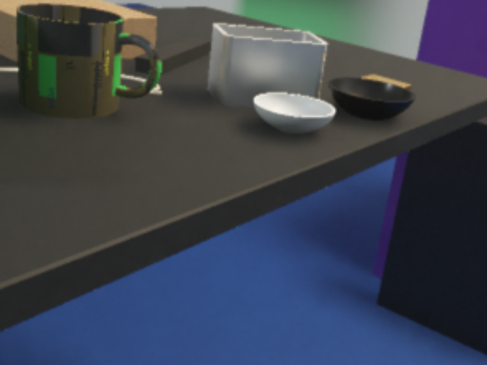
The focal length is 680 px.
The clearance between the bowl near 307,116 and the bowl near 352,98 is 3.9 cm.
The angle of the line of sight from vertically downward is 68°.
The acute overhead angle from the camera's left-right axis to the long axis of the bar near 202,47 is 72°.
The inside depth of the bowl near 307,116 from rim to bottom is 1.9 cm.
